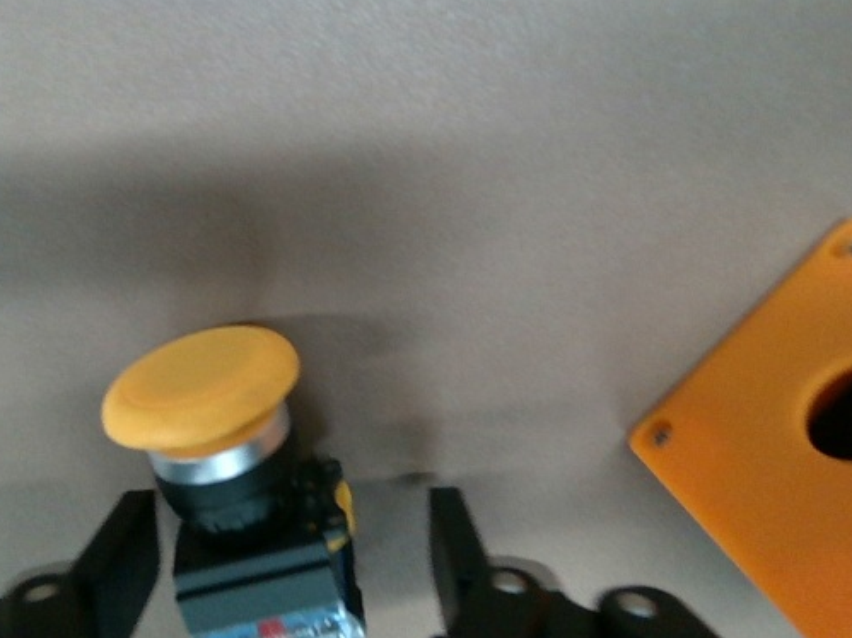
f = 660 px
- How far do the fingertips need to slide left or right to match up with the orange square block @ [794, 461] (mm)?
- Right by 89 mm.
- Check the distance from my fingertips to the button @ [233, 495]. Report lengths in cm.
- 4.6 cm.
